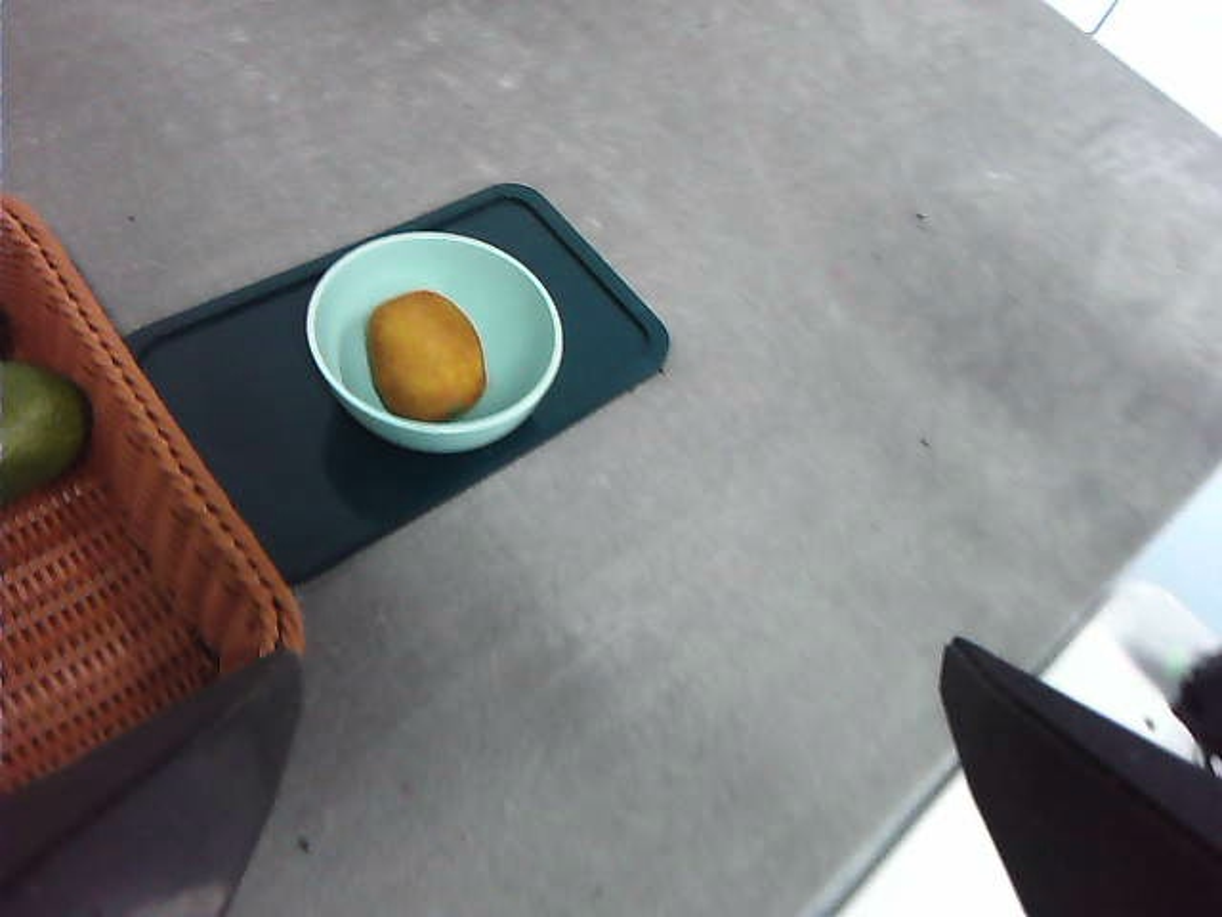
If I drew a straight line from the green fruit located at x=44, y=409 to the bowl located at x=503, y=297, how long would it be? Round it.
I'd say 22 centimeters.
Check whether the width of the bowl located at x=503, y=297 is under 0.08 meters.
No.
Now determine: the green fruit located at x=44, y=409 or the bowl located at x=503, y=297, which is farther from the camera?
That's the bowl.
